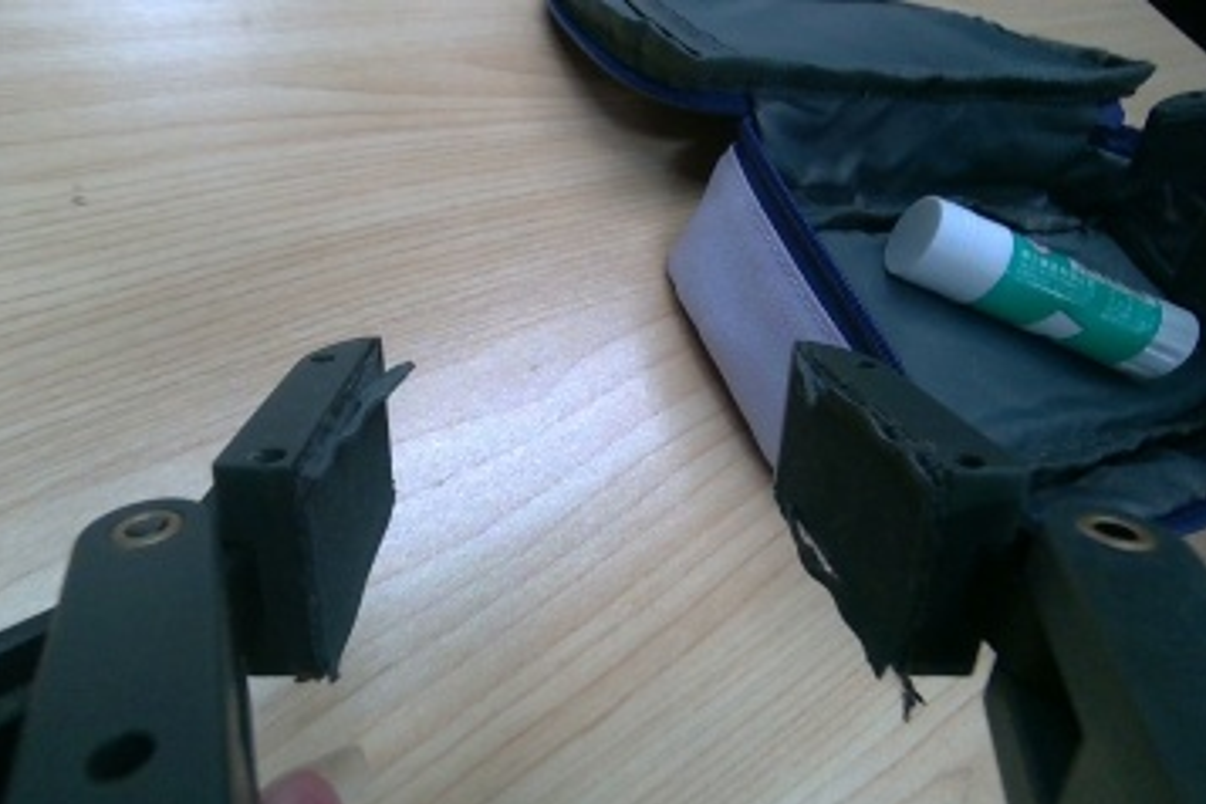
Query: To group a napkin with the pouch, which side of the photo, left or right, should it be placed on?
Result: right
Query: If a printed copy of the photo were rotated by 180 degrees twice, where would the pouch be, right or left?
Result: right
